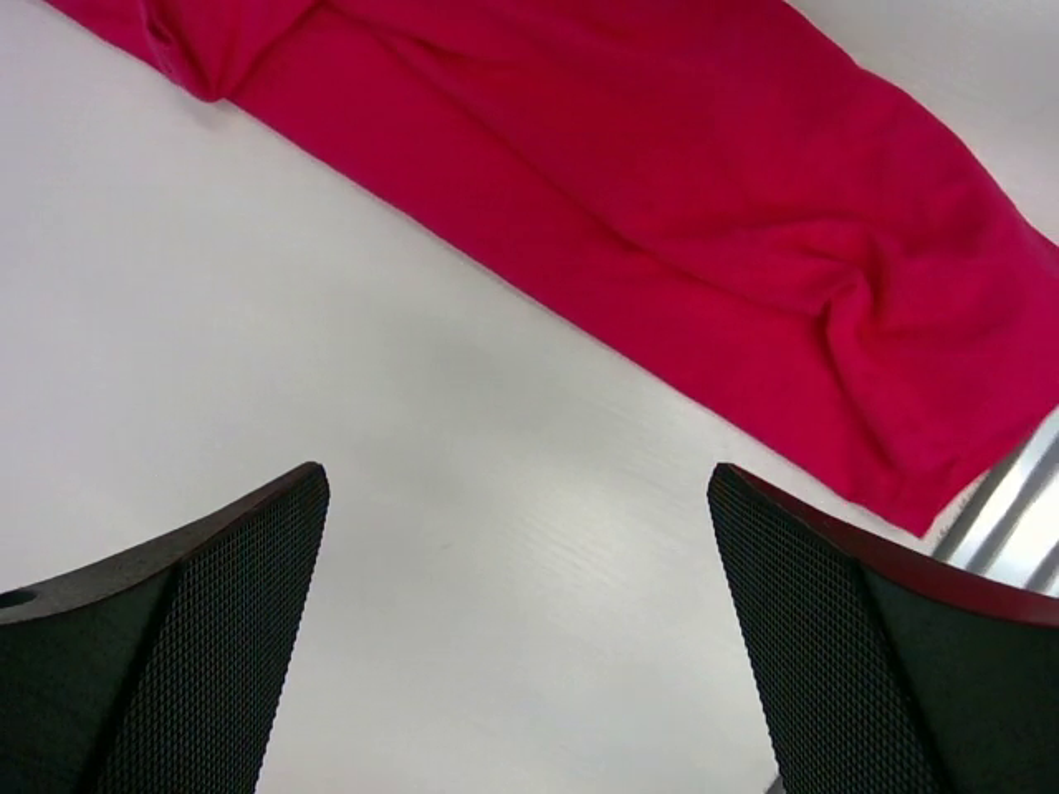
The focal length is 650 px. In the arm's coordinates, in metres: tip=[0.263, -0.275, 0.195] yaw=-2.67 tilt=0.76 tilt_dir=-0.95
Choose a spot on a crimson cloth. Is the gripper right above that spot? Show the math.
Crimson cloth: at (682, 172)
Going straight down, the gripper lands at: (573, 390)
Gap right in the image ≈ 0.051 m
Gap up in the image ≈ 0.103 m
Image right, in the arm's axes = (cos(yaw), sin(yaw)) = (cos(-2.67), sin(-2.67)) = (-0.891, -0.454)
Image up, in the arm's axes = (-sin(yaw), cos(yaw)) = (0.454, -0.891)
Move = gap right × image right + gap up × image up = 0.051 × (-0.891, -0.454) + 0.103 × (0.454, -0.891) = (0.001, -0.115) m
Target = tip + move = (0.263, -0.275) + (0.001, -0.115) = (0.264, -0.390) m
Distance to move = √(0.001² + (-0.115)²) = 0.115 m
Lined up (within 0.02 m)? 0.115 ≥ 0.02, so no
